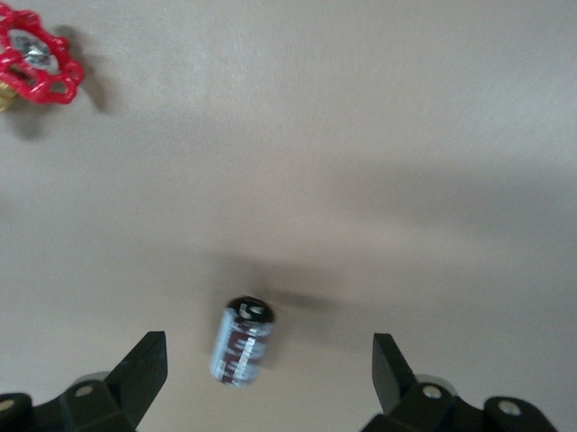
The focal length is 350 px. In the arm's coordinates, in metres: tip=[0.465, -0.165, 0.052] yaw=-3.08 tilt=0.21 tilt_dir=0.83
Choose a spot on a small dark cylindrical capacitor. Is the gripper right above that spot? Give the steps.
Small dark cylindrical capacitor: at (242, 343)
Spot straight below the gripper: (289, 295)
Offset right in the image ≈ -0.023 m
Offset up in the image ≈ -0.018 m
Image right, in the arm's axes = (cos(yaw), sin(yaw)) = (cos(-3.08), sin(-3.08)) = (-0.998, -0.062)
Image up, in the arm's axes = (-sin(yaw), cos(yaw)) = (0.062, -0.998)
Move = offset right × image right + offset up × image up = -0.023 × (-0.998, -0.062) + (-0.018) × (0.062, -0.998) = (0.022, 0.019) m
Target = tip + move = (0.465, -0.165) + (0.022, 0.019) = (0.487, -0.146) m
Distance to move = √(0.022² + 0.019²) = 0.029 m
Lined up (within 0.02 m)? 0.029 ≥ 0.02, so no
